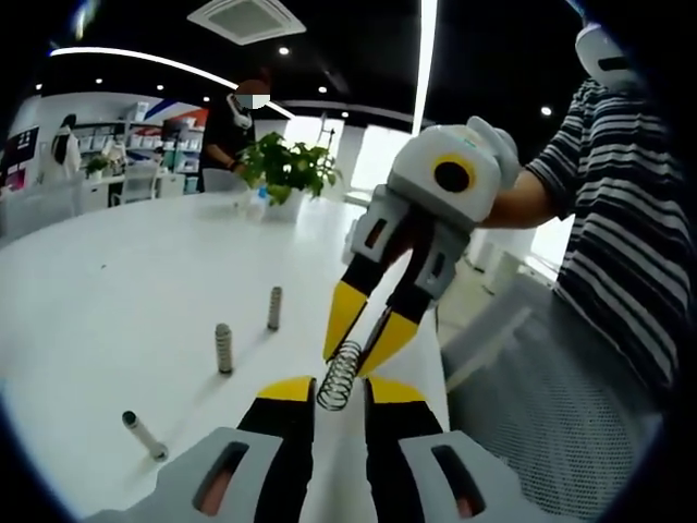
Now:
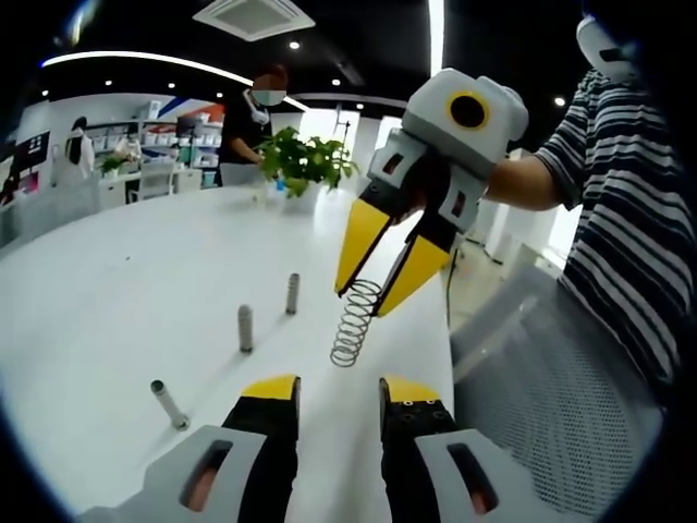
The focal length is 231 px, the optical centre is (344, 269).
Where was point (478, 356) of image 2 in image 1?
[471, 368]
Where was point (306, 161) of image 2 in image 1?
[290, 168]
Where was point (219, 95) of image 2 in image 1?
[206, 99]
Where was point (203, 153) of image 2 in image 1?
[187, 157]
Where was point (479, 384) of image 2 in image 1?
[474, 394]
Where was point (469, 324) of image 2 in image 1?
[461, 336]
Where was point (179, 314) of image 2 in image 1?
[155, 329]
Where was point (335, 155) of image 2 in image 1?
[320, 162]
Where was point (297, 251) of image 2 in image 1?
[279, 261]
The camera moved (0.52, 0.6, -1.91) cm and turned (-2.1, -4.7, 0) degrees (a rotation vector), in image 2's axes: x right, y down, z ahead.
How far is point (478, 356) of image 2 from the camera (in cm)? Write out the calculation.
Same point in image 1: (471, 368)
Lens distortion: too large to triangulate
Depth by eye ≈ 27.5 cm
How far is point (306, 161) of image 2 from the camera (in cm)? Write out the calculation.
Same point in image 1: (290, 168)
Lens distortion: too large to triangulate
Depth by eye ≈ 76.3 cm
